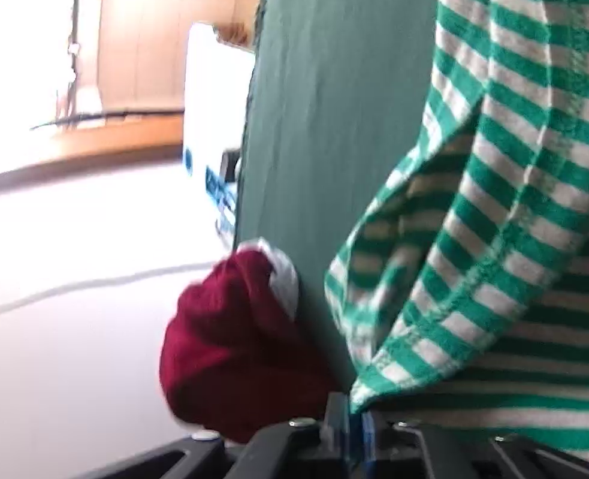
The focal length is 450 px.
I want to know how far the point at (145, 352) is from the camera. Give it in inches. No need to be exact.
30

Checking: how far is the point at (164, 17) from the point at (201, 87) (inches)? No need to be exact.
66

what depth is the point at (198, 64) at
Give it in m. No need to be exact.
1.09

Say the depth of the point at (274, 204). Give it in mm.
446

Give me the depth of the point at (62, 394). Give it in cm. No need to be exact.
66

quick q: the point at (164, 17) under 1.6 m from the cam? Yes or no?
No.

